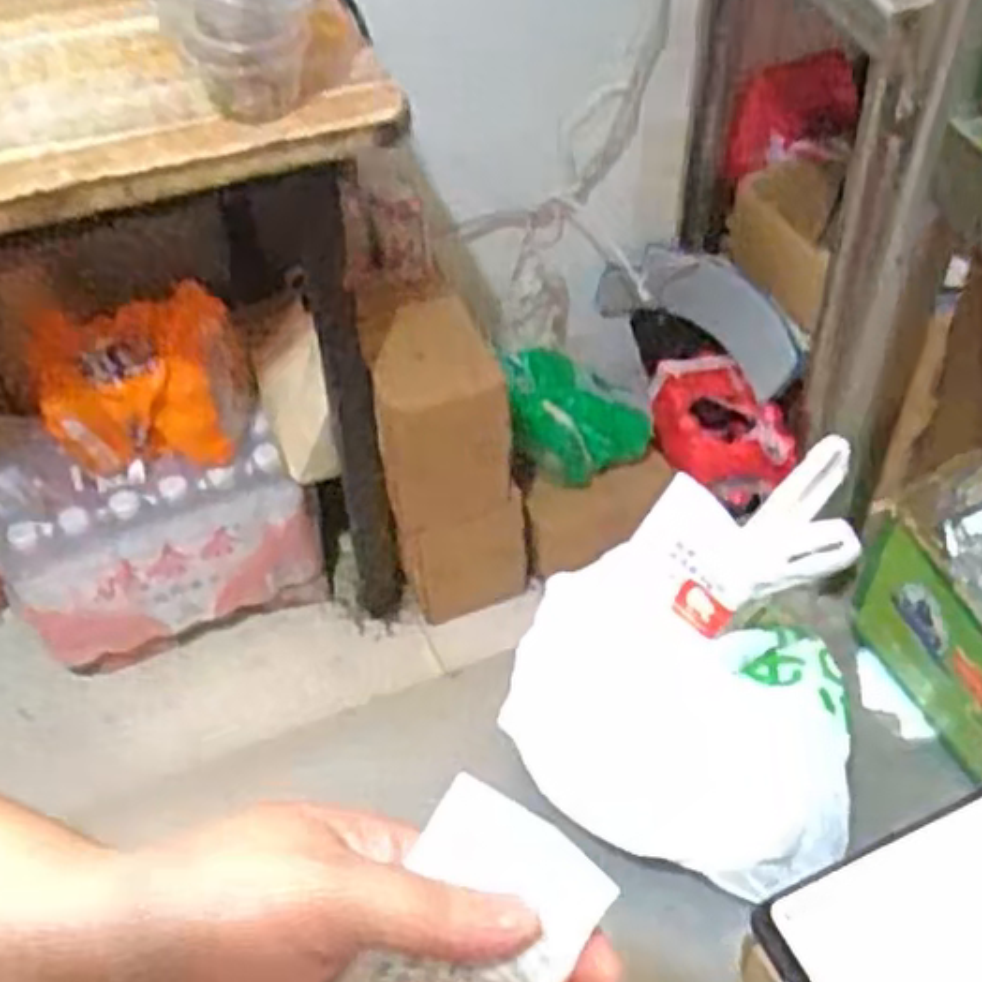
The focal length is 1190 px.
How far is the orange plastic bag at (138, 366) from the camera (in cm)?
139.7
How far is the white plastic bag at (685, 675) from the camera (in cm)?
56.9
